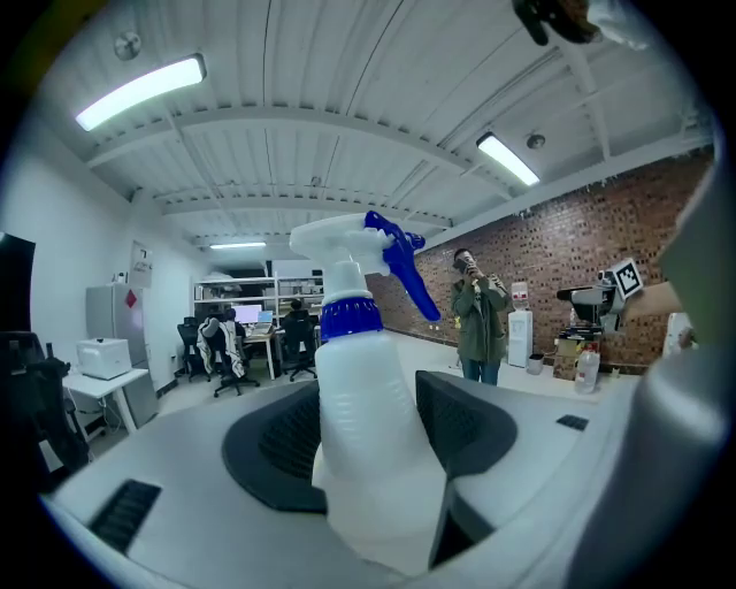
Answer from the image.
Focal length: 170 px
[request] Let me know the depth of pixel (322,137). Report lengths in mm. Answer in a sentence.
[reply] Seen from the camera, pixel (322,137) lies at a depth of 1400 millimeters.
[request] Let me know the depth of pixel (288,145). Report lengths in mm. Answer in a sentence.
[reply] Seen from the camera, pixel (288,145) lies at a depth of 1410 millimeters.
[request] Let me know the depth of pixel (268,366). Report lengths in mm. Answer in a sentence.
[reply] Seen from the camera, pixel (268,366) lies at a depth of 2661 millimeters.
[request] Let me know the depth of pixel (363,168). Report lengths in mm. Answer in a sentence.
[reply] Seen from the camera, pixel (363,168) lies at a depth of 1957 millimeters.
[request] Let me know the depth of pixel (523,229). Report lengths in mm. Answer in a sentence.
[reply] Seen from the camera, pixel (523,229) lies at a depth of 2186 millimeters.
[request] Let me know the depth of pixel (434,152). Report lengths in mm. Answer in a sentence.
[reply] Seen from the camera, pixel (434,152) lies at a depth of 1537 millimeters.
